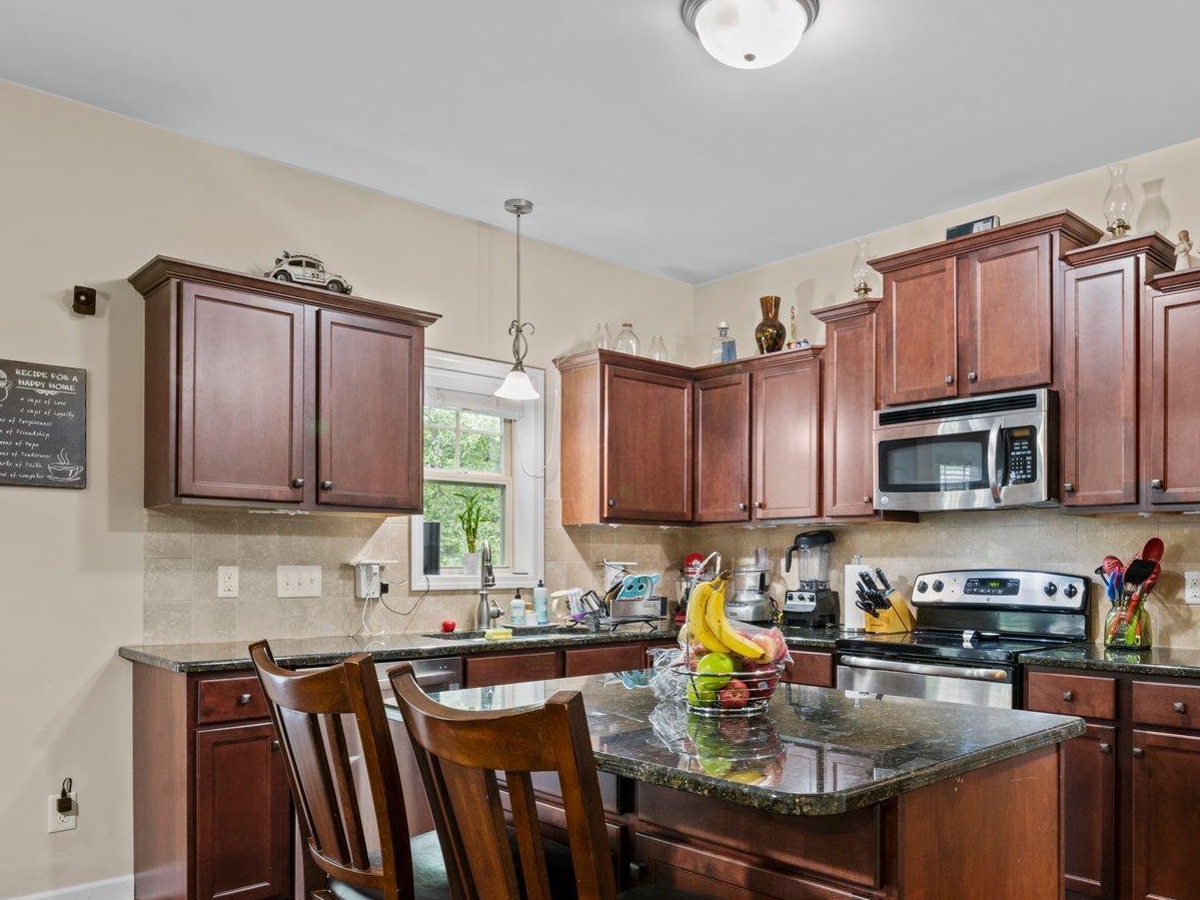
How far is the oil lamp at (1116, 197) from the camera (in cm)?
350.9
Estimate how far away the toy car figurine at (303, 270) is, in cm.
349.3
